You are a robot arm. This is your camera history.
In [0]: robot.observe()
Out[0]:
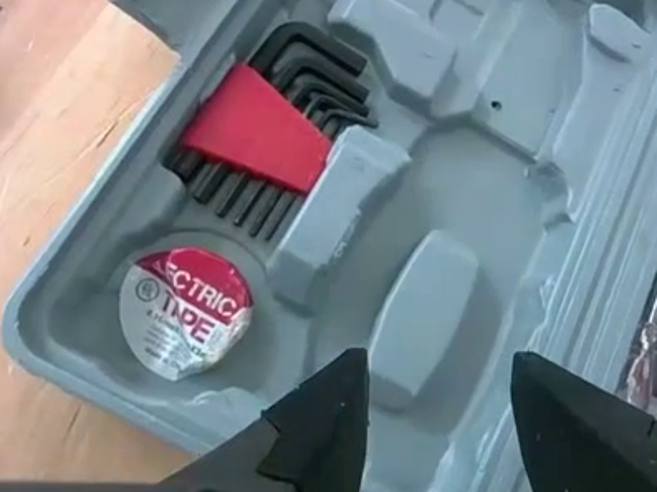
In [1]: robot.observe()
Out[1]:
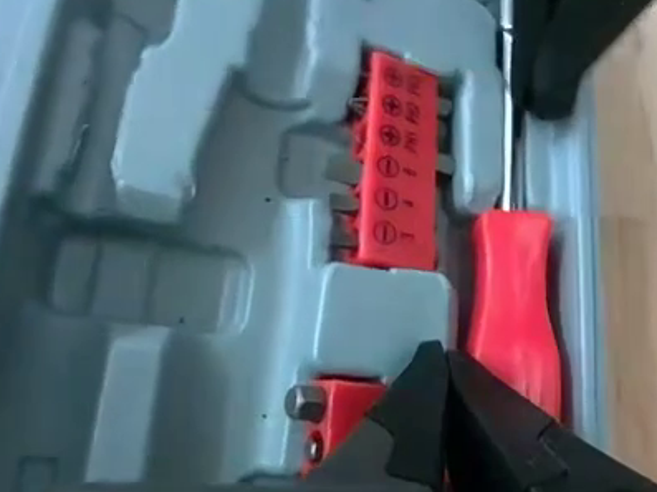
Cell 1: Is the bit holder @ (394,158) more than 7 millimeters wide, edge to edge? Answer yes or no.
yes
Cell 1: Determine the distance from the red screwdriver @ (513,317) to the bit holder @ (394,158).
around 42 millimeters
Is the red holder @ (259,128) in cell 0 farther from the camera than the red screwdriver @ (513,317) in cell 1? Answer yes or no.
yes
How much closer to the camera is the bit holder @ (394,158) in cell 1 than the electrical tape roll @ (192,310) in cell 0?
24 millimeters
